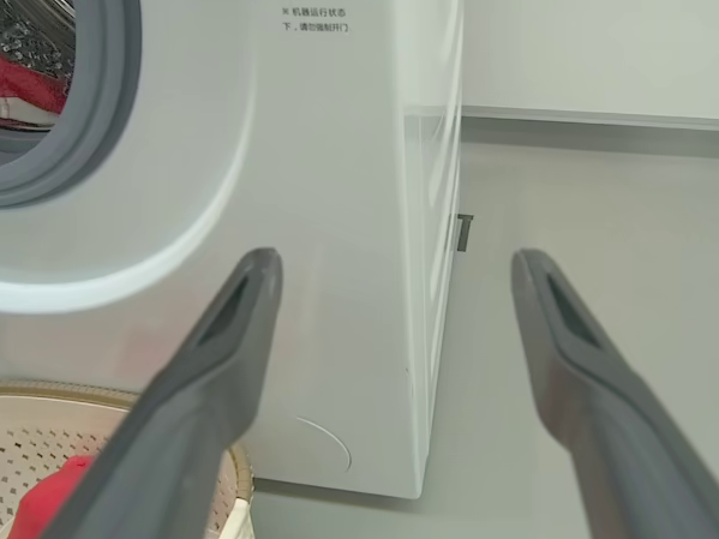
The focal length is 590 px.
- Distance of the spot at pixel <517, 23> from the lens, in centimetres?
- I'd say 79.2cm.
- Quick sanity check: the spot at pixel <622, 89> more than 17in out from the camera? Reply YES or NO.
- YES
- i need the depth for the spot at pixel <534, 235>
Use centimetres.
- The camera is 77.6cm from the spot at pixel <534, 235>.
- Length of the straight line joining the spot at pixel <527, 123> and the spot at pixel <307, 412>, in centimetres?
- I'd say 74.7cm.
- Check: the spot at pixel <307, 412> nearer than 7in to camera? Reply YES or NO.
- NO
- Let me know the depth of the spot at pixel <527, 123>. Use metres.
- Its depth is about 1.004m.
